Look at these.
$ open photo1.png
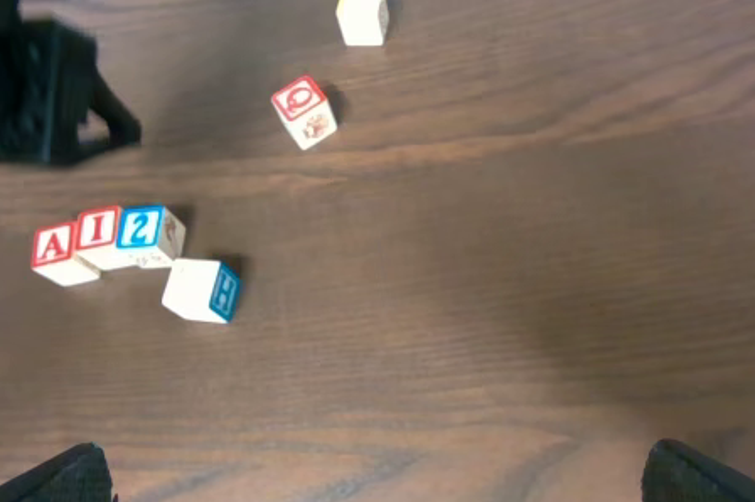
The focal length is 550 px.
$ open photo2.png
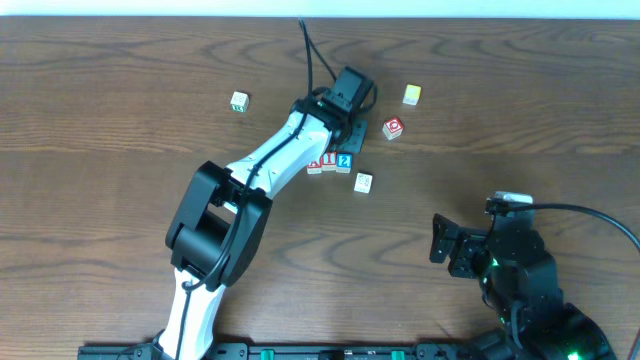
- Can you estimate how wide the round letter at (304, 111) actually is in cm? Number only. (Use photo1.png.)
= 3.4
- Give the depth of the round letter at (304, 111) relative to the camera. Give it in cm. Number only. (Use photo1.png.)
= 35.7
